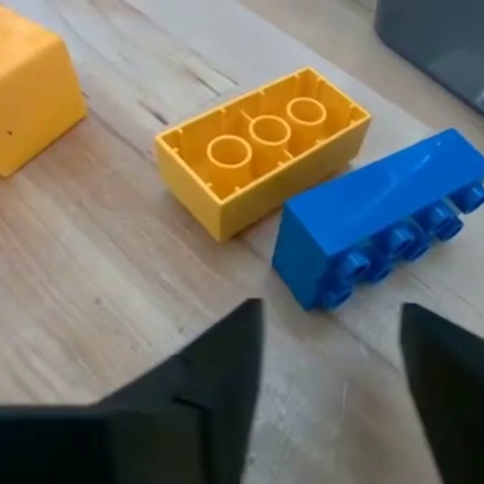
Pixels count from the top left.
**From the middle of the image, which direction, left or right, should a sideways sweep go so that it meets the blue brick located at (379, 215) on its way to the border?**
right

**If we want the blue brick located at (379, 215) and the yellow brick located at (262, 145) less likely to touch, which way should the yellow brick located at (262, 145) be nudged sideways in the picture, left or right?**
left

